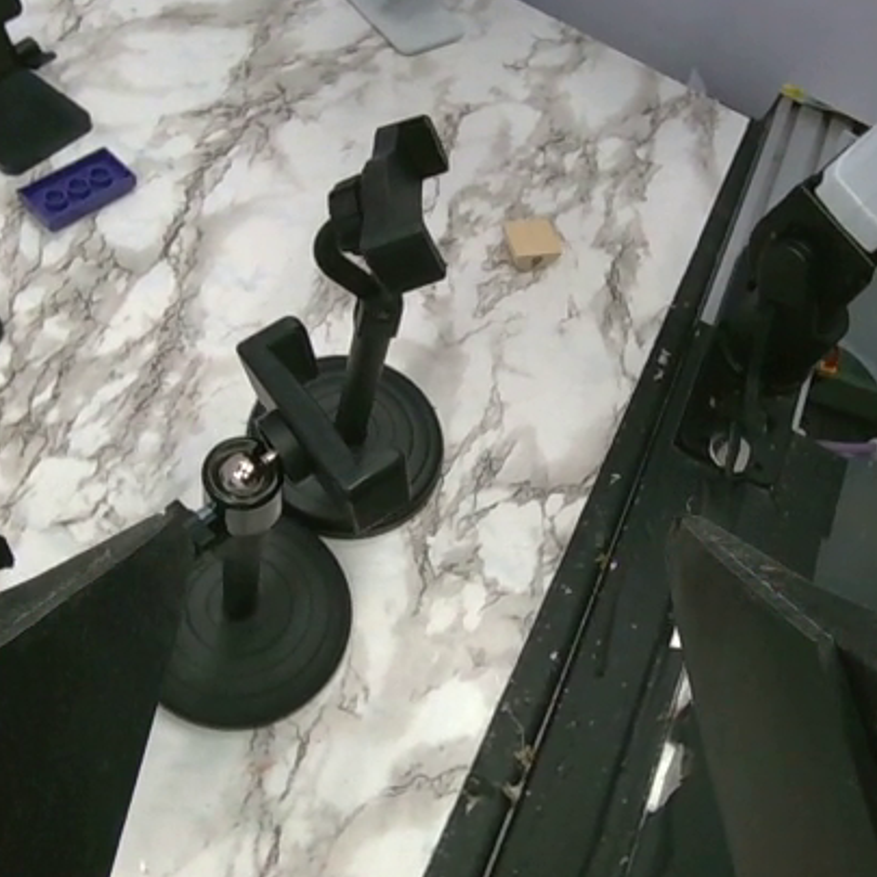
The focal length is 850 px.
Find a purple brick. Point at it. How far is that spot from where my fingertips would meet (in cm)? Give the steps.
Where the fingertips would meet: at (426, 539), depth ≈ 14.9 cm
Purple brick: at (63, 195), depth ≈ 52.1 cm
Ahead = object depth - fingertip depth = 52.1 - 14.9 = 37.2 cm
Right of the fingertips ≈ -24.0 cm
Down from the fingertips ≈ -16.5 cm
Total distance = √(ahead² + right² + down²) = √(37.2² + (-24.0)² + (-16.5)²) = 47.2 cm
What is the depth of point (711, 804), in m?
0.441
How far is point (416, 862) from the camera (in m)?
0.399
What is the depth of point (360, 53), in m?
0.658
